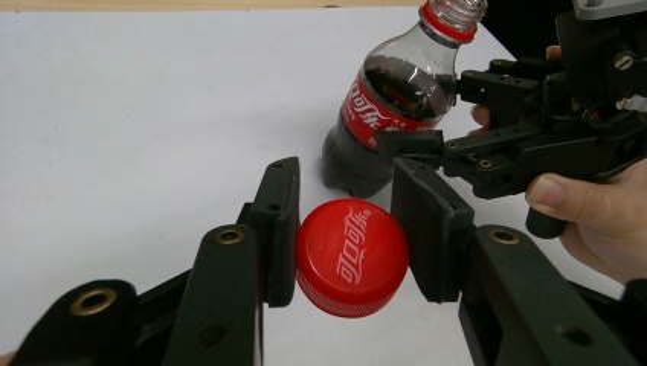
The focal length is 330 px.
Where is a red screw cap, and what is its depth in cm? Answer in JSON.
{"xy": [351, 258], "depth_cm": 8.4}
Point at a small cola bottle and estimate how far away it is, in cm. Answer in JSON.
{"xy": [389, 115], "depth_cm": 20.1}
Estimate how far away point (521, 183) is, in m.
0.175
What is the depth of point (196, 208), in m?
0.224
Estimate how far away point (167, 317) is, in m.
0.067
